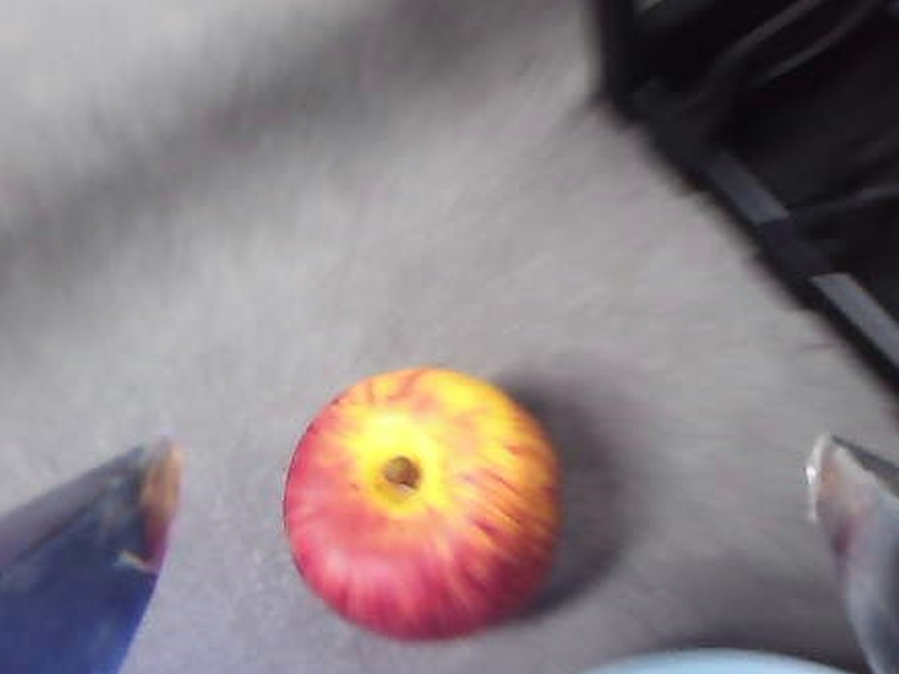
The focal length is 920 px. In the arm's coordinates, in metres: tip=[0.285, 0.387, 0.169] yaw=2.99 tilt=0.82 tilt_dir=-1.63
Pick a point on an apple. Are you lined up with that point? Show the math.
Apple: at (421, 499)
Where the gripper would land if it went straight down: (534, 563)
Offset right in the image ≈ -0.026 m
Offset up in the image ≈ 0.014 m
Image right, in the arm's axes = (cos(yaw), sin(yaw)) = (cos(2.99), sin(2.99)) = (-0.989, 0.151)
Image up, in the arm's axes = (-sin(yaw), cos(yaw)) = (-0.151, -0.989)
Move = offset right × image right + offset up × image up = -0.026 × (-0.989, 0.151) + 0.014 × (-0.151, -0.989) = (0.024, -0.018) m
New position = tip + move = (0.285, 0.387) + (0.024, -0.018) = (0.309, 0.369) m
Length of the move = √(0.024² + (-0.018)²) = 0.030 m
Lined up (within 0.02 m)? 0.030 ≥ 0.02, so no
